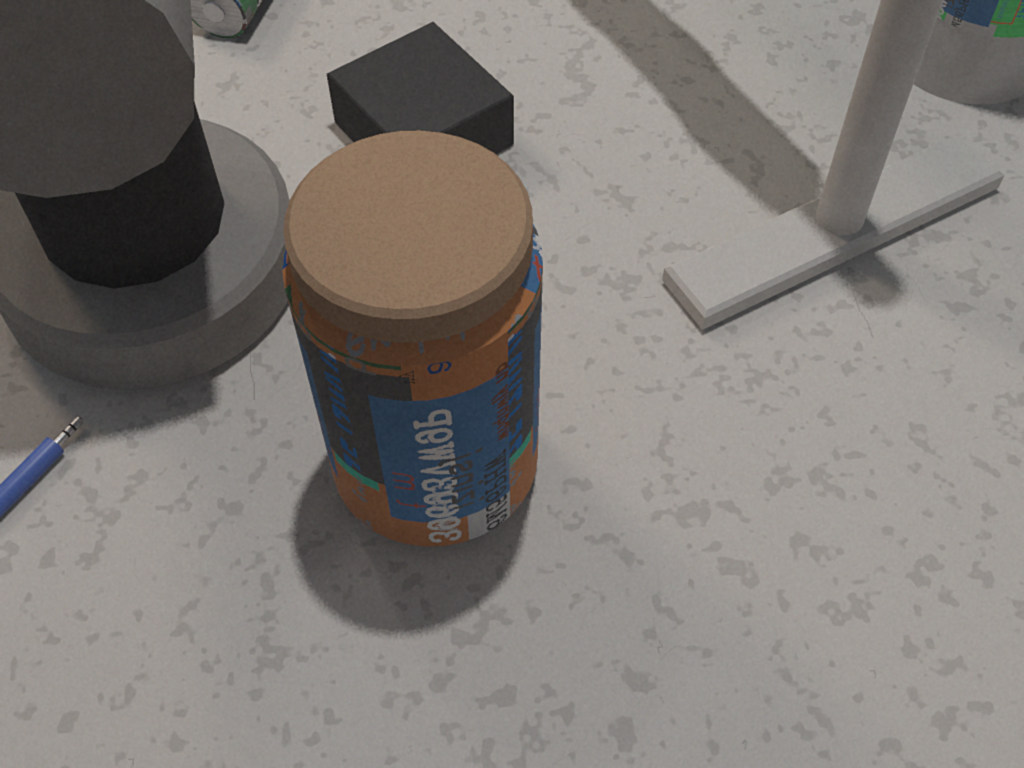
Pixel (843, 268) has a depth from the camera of 52 cm.
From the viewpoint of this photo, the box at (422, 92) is 53 cm away.
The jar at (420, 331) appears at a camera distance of 33 cm.
